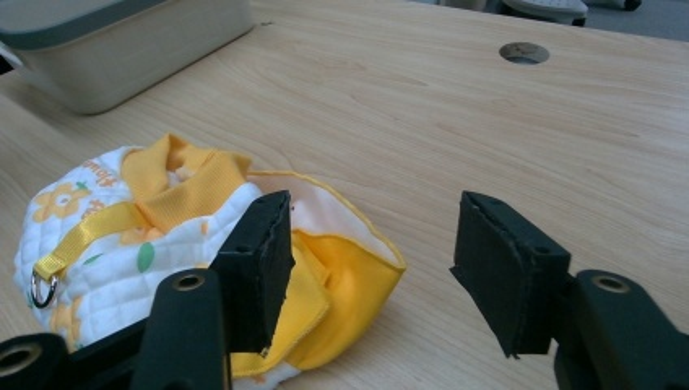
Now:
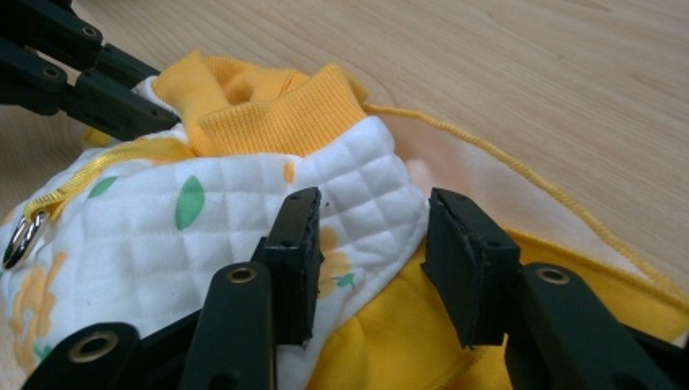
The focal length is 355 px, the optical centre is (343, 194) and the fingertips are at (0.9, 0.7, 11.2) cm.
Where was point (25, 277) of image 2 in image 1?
[53, 310]
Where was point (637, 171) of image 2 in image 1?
[437, 182]
